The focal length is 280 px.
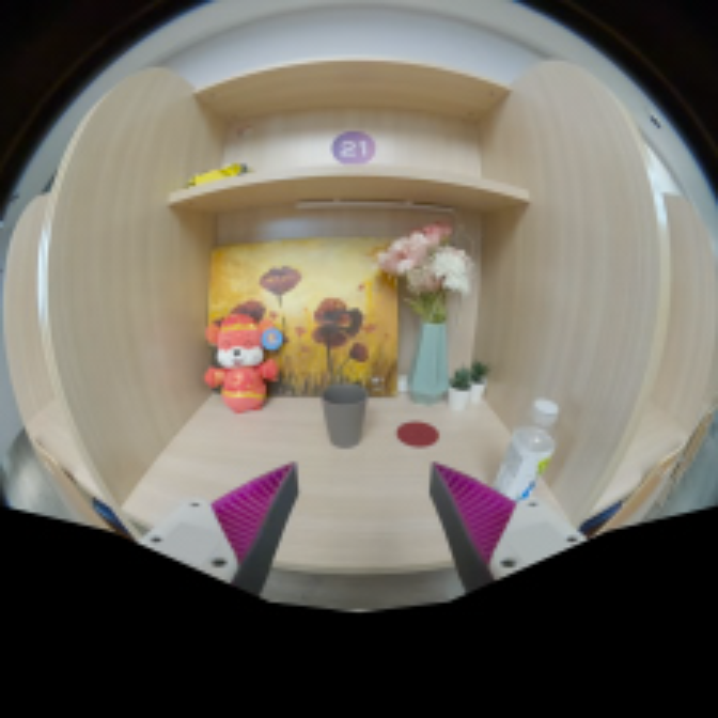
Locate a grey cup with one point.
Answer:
[344,415]

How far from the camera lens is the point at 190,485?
1.269 feet

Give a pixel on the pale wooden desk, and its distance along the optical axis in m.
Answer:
[354,540], 0.326 m

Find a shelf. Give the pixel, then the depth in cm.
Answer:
(347, 184), 47.8 cm

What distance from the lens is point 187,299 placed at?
0.563 metres

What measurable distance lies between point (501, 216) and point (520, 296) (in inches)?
8.44

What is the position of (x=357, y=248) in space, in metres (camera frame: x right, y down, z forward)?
(-0.006, -0.271, 0.658)

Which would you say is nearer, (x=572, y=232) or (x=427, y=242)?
(x=572, y=232)

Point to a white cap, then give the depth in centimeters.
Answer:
[546, 408], 30.1 centimeters

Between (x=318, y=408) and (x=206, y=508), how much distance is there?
0.583 meters

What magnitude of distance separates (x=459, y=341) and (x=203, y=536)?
80.0cm

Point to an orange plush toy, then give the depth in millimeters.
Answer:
(242, 360), 586 millimeters

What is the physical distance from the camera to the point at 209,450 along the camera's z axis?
19.22 inches

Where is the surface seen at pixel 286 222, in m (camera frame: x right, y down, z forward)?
(-0.194, -0.360, 0.667)

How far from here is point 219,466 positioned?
17.63 inches

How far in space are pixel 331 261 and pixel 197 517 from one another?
2.145 ft

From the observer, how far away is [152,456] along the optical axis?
41.5 centimetres

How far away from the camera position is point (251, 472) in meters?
0.442

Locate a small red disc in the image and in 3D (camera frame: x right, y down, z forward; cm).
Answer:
[399, 434], at (8.2, 15.9, 56.7)

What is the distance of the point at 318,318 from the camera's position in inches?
26.69

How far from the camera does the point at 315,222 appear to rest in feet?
2.196

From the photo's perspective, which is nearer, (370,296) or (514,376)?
(514,376)

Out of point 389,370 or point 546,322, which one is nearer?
point 546,322
